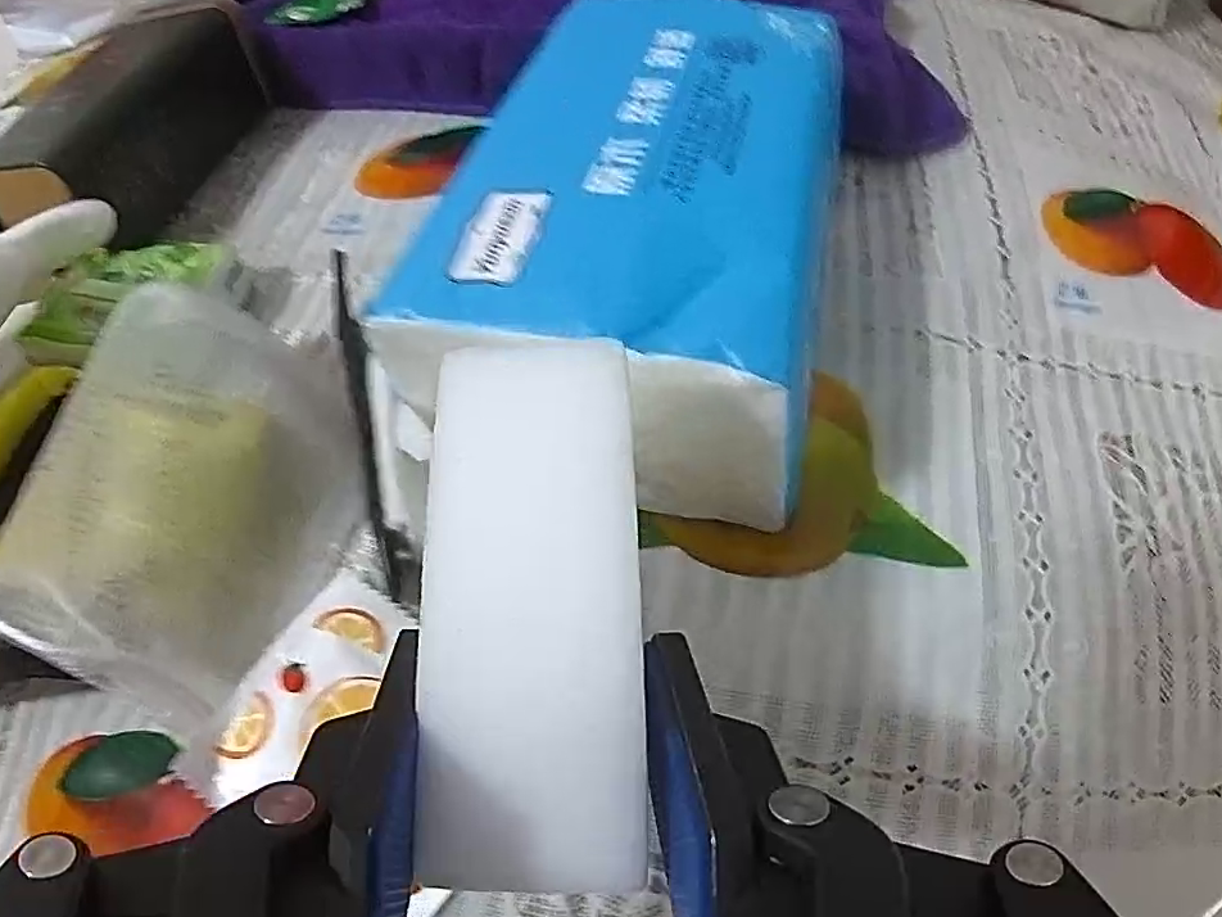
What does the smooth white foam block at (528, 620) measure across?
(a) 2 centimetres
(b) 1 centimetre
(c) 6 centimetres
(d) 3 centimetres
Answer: d
